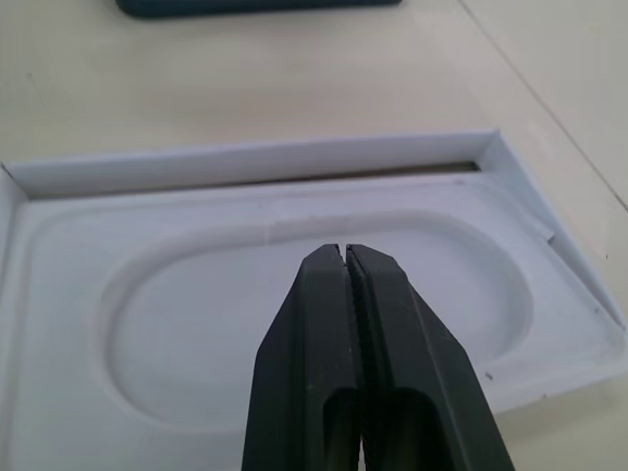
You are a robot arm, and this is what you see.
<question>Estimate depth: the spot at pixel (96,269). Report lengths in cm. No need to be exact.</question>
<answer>11 cm</answer>
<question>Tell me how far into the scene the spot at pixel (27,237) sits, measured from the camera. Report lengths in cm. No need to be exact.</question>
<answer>11 cm</answer>
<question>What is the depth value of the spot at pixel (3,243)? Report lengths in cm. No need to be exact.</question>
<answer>11 cm</answer>
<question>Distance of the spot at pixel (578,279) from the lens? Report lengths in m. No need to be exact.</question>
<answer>0.14 m</answer>
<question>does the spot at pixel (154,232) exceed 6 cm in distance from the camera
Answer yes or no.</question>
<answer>Yes</answer>
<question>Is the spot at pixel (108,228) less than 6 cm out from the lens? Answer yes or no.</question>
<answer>No</answer>
